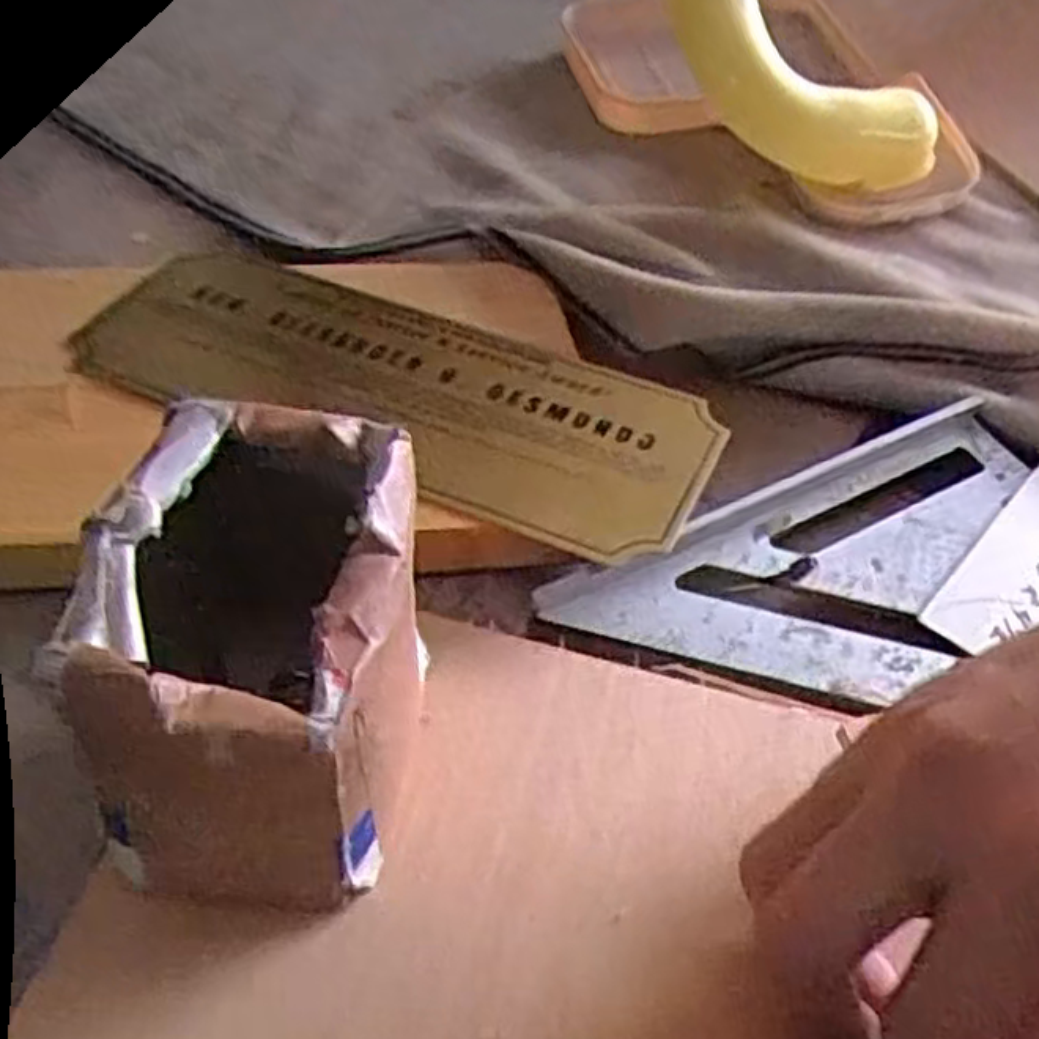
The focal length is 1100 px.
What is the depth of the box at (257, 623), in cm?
26.0
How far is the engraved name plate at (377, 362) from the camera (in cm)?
38.3
